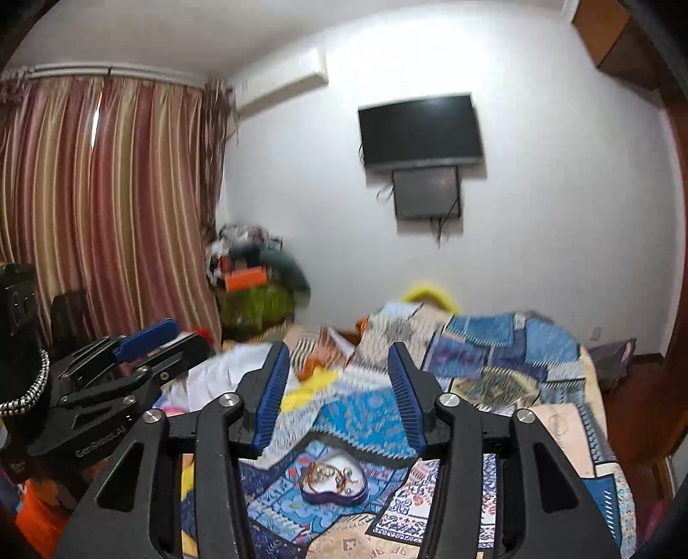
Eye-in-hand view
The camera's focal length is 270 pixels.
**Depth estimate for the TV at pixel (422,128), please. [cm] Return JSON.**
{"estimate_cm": 131.4}

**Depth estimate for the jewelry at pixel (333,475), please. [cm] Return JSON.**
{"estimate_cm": 33.3}

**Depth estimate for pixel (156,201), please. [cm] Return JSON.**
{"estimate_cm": 156.8}

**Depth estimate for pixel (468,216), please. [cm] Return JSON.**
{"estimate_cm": 138.8}

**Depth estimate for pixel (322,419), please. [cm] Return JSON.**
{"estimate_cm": 48.6}

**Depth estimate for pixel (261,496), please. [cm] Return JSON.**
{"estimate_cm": 30.6}

